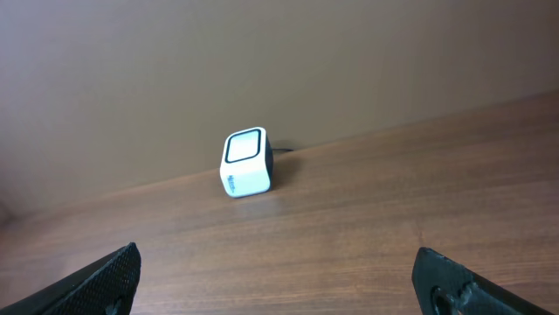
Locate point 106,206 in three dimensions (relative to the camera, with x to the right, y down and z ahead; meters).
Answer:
(-0.425, 0.125, 0.702)

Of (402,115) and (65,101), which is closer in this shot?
(402,115)

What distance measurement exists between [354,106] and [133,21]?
473mm

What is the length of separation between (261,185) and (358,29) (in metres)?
0.333

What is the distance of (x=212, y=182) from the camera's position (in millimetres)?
629

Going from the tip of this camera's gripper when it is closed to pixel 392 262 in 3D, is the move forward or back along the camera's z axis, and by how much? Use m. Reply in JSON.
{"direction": "forward", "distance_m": 0.207}

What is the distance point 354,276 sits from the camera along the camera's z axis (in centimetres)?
30.2

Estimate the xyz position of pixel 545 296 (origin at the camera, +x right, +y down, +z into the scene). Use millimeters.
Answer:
(218, 113, 229)

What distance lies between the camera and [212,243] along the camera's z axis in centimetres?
43.3

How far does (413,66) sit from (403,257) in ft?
1.236

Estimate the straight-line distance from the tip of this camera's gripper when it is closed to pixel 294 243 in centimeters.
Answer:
29.4

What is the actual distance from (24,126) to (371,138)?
0.845 meters

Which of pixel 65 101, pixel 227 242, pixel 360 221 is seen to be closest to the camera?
pixel 360 221

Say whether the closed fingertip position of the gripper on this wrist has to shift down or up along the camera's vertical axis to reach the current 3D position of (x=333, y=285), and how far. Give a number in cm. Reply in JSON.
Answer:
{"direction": "down", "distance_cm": 10.2}

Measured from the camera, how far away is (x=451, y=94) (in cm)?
54.1

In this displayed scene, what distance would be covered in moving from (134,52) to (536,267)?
2.305 ft

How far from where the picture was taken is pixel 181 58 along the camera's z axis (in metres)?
0.580

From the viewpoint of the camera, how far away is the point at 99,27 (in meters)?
0.572

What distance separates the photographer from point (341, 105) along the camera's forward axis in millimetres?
581

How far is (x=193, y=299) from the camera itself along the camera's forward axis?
13.54 inches

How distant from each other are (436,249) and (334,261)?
10.8 cm

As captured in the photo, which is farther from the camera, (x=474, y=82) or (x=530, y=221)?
(x=474, y=82)

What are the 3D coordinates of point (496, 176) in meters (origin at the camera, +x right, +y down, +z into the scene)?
(0.288, 0.026, 0.368)

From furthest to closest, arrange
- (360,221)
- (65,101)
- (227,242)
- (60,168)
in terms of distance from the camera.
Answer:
(60,168), (65,101), (227,242), (360,221)

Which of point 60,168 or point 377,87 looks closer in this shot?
point 377,87

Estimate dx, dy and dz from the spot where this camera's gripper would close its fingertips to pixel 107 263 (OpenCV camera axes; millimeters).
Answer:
(-47, -5, -17)

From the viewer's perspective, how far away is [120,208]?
26.09 inches
